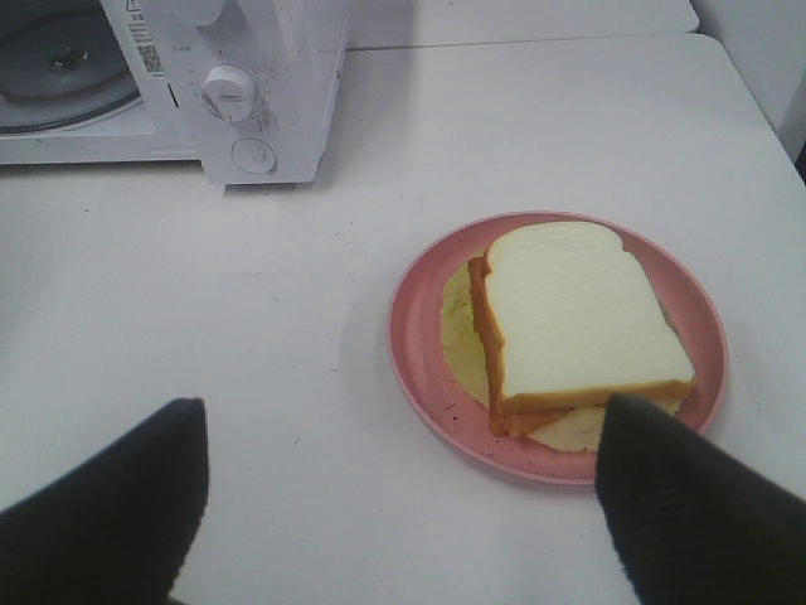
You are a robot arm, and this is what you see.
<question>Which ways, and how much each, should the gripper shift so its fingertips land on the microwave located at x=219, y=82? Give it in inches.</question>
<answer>Left 4.8 in, up 1.7 in, forward 14.4 in.</answer>
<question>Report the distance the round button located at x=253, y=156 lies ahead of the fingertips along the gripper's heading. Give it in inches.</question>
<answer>16.3 in.</answer>
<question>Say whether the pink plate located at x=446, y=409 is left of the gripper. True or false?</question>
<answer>False.</answer>
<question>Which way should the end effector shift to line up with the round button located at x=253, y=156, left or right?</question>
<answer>Left.</answer>
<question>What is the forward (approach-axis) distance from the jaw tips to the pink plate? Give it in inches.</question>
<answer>9.4 in.</answer>
